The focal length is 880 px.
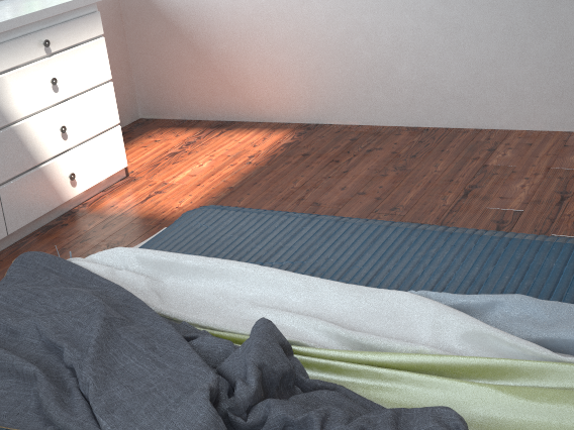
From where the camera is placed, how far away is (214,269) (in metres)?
2.24

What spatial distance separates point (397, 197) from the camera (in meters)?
3.51

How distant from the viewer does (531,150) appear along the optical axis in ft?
12.3

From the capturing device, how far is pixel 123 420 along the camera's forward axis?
165 centimetres

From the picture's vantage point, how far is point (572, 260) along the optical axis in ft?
7.29

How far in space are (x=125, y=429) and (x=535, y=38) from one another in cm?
279

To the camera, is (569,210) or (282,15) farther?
(282,15)

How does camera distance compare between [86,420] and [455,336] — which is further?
[455,336]

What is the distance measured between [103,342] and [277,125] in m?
2.82

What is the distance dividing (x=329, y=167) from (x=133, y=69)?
161cm

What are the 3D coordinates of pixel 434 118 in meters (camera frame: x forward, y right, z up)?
(4.19, 0.69, 0.45)

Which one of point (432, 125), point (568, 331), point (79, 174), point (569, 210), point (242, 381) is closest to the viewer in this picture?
point (242, 381)

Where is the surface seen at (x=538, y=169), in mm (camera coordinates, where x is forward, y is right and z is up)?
(3570, 991, 184)

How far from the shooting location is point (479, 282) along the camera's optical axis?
2195mm

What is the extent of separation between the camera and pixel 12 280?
2.30 meters

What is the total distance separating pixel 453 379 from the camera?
1.72m

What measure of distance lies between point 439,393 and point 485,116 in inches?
100

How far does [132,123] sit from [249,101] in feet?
2.48

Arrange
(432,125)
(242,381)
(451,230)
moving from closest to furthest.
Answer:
(242,381)
(451,230)
(432,125)

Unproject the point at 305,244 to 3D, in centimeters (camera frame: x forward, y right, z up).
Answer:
(251, 5, -8)

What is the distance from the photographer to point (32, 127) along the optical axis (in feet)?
11.8

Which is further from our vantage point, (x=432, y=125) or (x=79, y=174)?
(x=432, y=125)

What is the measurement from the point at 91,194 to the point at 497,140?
1.81 metres
